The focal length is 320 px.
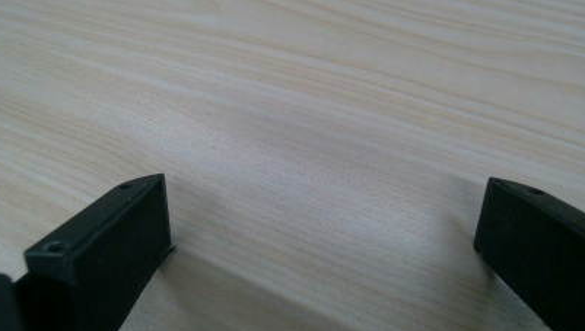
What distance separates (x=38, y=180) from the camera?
109mm

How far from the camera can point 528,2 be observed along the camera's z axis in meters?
0.146

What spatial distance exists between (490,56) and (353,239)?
0.100 metres

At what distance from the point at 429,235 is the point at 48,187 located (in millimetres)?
129

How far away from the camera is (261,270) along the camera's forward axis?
0.097m

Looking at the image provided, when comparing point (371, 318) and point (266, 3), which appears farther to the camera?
point (266, 3)

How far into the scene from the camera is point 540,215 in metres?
0.066

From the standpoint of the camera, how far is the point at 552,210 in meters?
0.065

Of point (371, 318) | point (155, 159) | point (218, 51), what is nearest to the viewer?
point (371, 318)

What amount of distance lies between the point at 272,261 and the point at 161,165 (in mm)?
52

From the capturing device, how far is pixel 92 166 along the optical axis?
0.364ft

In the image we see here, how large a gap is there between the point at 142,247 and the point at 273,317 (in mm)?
45

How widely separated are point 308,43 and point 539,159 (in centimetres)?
9.8

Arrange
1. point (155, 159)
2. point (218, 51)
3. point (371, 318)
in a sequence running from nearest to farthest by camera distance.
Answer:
point (371, 318) → point (155, 159) → point (218, 51)

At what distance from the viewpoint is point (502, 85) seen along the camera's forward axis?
4.96 inches

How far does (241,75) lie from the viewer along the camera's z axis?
0.128 metres

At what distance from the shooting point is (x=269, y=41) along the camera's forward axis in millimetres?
136

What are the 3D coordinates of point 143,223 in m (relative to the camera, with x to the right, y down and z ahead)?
(-0.032, 0.012, 0.067)

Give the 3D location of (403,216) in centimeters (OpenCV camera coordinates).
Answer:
(3.6, 1.7, 10.4)

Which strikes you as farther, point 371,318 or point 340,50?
point 340,50

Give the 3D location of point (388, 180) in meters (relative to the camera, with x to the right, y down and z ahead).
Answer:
(0.033, 0.005, 0.109)

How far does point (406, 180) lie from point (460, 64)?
6.0cm

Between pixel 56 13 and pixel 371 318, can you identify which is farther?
pixel 56 13
